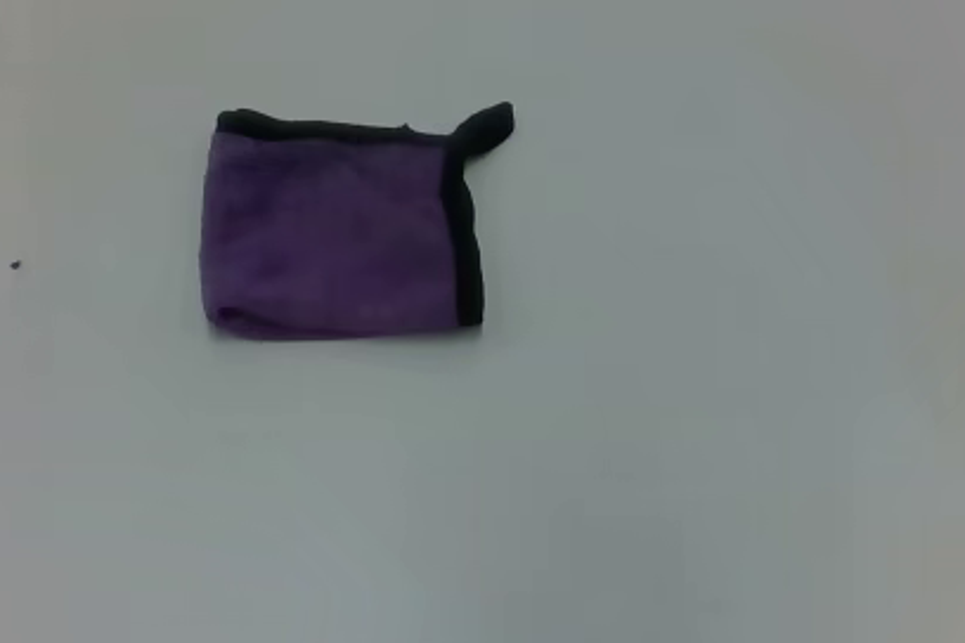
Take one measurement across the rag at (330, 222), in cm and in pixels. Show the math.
True size ≈ 11.2 cm
Edges: (201, 226), (475, 219)
Size in the image = √((475 - 201)² + (226 - 219)²) = 274 px
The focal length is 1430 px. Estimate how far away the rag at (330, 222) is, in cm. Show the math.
Distance = focal length · true size / size in the image = 1430 · 11.2 / 274 = 58.5 cm
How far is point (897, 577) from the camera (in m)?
0.526
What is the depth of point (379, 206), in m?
0.596
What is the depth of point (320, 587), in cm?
51.7
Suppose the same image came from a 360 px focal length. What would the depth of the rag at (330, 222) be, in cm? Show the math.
Distance = focal length · true size / size in the image = 360 · 11.2 / 274 = 14.7 cm
